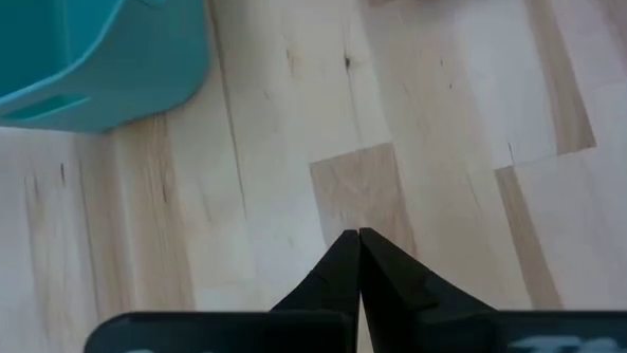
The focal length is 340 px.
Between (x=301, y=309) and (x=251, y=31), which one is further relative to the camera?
(x=251, y=31)

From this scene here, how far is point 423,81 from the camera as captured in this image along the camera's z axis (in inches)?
6.83

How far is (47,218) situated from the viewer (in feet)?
0.819

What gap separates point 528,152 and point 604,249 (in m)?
0.052

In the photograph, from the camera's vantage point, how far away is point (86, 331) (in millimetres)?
229

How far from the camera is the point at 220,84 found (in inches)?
8.34

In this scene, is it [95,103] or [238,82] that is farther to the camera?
[238,82]

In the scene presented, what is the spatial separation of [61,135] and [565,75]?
0.314 metres

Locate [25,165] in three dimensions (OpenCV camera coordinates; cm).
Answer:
(-21.5, -0.8, 26.1)

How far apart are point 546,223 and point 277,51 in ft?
0.543

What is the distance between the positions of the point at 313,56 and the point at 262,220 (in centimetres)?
9.7

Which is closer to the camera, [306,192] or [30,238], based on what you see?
[306,192]

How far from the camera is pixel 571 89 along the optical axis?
0.499ft

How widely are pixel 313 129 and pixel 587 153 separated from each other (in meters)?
0.130

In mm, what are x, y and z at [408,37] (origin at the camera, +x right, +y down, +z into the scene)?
(50, -72, 178)

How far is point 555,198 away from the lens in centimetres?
15.0

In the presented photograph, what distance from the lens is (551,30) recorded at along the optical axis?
15.7 centimetres

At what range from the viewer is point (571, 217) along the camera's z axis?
0.147 metres

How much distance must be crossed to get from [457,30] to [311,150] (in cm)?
9.6

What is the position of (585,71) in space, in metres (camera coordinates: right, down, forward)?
(0.123, -0.048, 0.151)

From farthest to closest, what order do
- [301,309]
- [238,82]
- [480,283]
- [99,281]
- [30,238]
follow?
[30,238], [99,281], [238,82], [480,283], [301,309]

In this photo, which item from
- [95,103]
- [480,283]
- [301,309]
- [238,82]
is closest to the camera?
[301,309]

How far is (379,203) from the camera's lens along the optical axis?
17.5 cm
